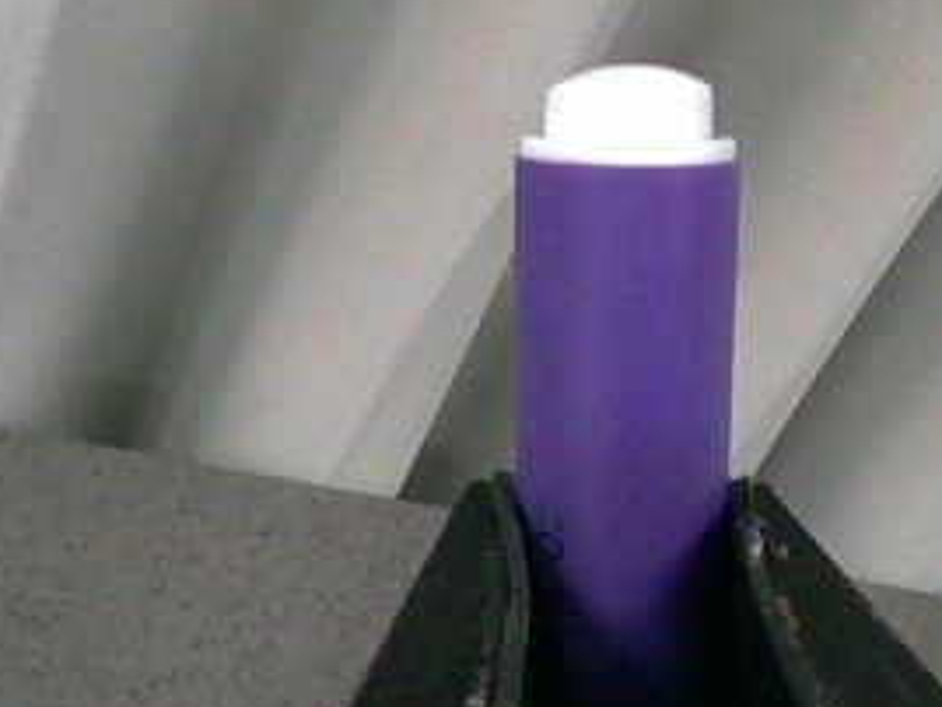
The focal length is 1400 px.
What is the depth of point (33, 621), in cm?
37.6
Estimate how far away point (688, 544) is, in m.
0.09
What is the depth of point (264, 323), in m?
0.45
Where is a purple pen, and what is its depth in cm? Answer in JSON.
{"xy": [625, 173], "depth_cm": 8.6}
